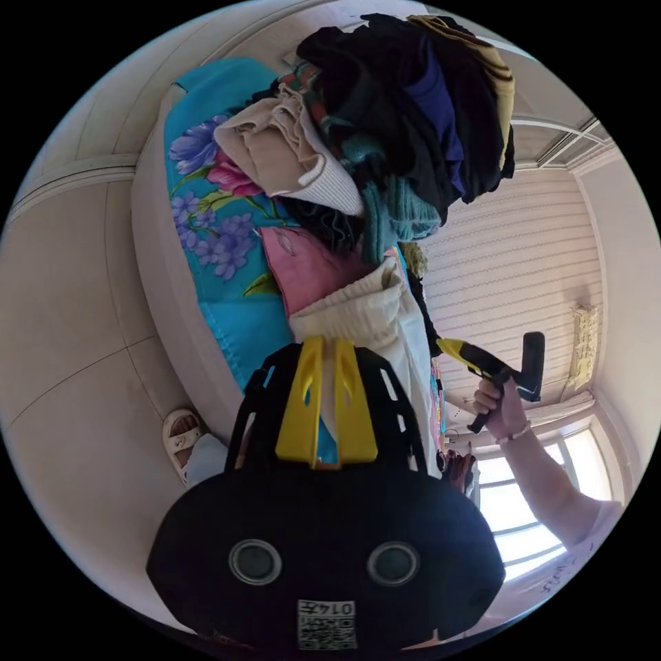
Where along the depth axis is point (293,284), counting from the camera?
7 in
